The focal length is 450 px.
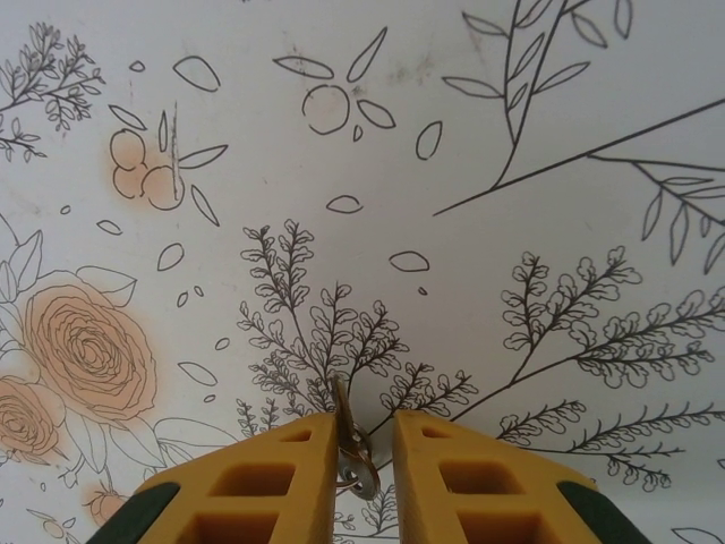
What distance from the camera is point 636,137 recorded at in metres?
0.063

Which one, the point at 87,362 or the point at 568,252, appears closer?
the point at 568,252

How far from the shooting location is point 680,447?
7.8 centimetres

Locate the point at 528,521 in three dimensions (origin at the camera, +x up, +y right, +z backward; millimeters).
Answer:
(-34, 22, -60)

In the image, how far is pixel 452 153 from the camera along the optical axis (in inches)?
2.79

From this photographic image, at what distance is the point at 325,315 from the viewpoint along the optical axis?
0.087m

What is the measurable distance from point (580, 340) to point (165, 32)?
3.48 inches

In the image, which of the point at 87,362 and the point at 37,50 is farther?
the point at 87,362

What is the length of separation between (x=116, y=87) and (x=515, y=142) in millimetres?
72

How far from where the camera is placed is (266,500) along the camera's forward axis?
2.39 inches

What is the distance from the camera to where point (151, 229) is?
3.58 inches

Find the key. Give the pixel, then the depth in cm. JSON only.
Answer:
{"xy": [347, 436], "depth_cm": 9.5}

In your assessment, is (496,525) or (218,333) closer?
(496,525)

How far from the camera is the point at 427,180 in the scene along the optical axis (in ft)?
0.240

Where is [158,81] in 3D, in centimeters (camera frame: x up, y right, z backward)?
(3.4, -3.7, -7.9)

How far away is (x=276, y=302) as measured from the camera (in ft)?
0.293

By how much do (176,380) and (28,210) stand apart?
50 millimetres
